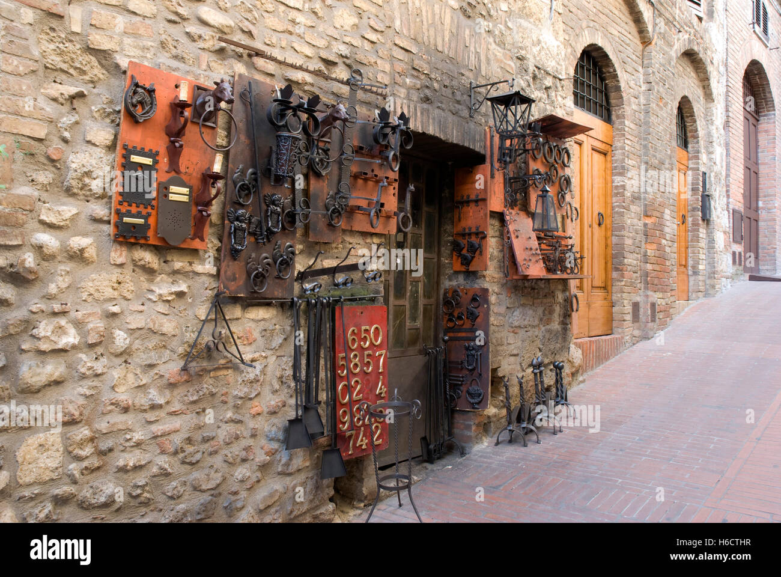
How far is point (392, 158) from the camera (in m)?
4.152
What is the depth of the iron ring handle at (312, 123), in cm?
349.7
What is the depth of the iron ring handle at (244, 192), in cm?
315.2
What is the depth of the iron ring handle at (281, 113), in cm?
327.0
